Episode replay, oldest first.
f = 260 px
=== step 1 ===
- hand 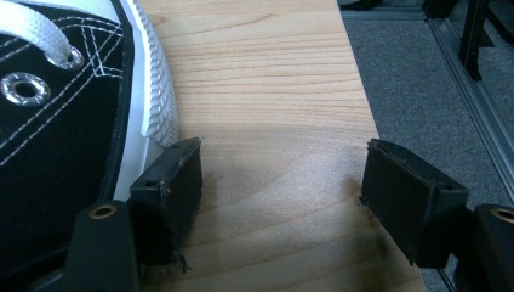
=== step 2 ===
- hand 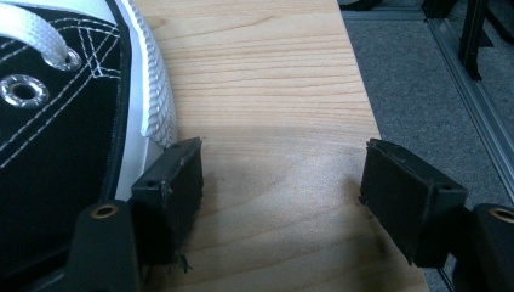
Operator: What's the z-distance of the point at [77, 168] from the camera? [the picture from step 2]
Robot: It's roughly 6.7 cm from the lens.
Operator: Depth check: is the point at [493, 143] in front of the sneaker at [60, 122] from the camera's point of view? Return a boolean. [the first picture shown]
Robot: False
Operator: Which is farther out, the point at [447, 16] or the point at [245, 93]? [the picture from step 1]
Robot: The more distant is the point at [447, 16].
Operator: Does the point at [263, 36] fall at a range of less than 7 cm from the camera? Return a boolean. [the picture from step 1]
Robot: False
